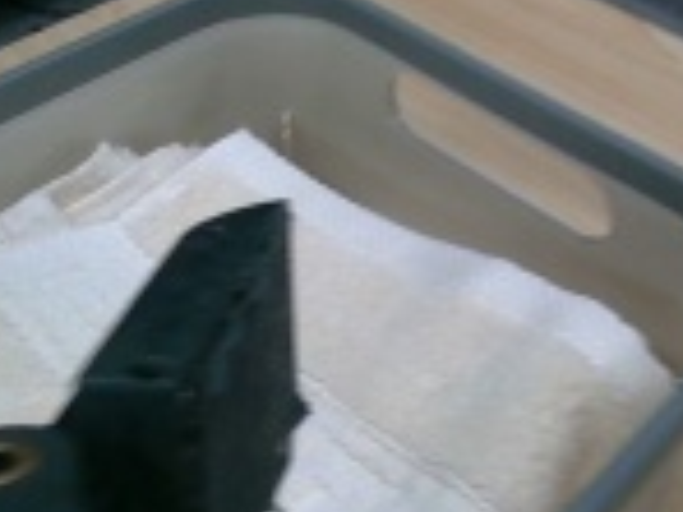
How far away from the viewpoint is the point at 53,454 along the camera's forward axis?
71 millimetres

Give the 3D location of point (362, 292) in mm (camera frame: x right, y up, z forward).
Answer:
(6, -9, 255)

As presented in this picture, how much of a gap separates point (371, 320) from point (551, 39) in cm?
23.4

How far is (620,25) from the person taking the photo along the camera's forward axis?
440 millimetres

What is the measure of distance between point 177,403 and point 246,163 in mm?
235

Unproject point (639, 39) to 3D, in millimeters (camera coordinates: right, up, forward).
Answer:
(133, 97, 431)

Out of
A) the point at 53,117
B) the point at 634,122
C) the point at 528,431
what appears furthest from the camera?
the point at 634,122

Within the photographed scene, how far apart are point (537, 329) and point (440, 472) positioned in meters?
0.04

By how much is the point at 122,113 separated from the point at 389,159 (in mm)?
81

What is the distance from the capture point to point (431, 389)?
0.739 feet

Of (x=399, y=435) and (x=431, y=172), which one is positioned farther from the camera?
(x=431, y=172)

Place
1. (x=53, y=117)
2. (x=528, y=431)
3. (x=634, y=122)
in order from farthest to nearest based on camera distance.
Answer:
(x=634, y=122) > (x=53, y=117) > (x=528, y=431)

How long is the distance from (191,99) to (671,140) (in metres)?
0.19

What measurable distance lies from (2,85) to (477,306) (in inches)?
5.44

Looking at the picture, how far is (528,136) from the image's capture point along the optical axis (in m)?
0.26

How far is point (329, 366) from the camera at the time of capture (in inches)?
9.55

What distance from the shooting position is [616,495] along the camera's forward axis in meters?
0.18

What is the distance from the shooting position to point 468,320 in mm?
235

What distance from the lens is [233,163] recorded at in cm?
30.3

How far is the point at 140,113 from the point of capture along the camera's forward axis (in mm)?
306

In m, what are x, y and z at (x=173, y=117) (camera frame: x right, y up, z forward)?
(-0.050, 0.043, 0.314)

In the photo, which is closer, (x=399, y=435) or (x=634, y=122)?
(x=399, y=435)
